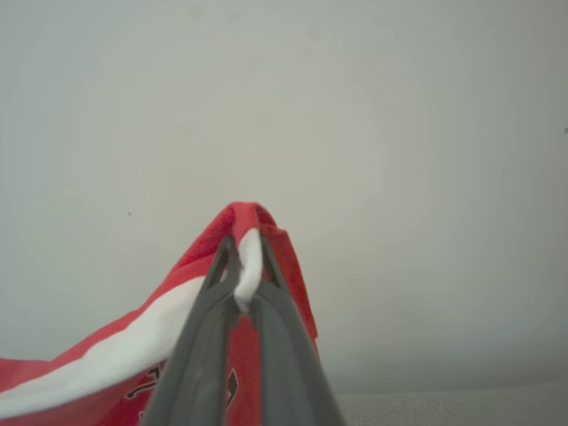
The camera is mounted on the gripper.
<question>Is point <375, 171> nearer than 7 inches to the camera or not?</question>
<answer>no</answer>
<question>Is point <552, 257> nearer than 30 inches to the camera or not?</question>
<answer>yes</answer>
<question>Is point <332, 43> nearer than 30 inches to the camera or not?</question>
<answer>yes</answer>
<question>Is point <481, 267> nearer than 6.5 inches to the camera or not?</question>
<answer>no</answer>
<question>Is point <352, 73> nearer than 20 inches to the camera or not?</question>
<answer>yes</answer>
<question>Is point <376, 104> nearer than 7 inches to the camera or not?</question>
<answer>no</answer>
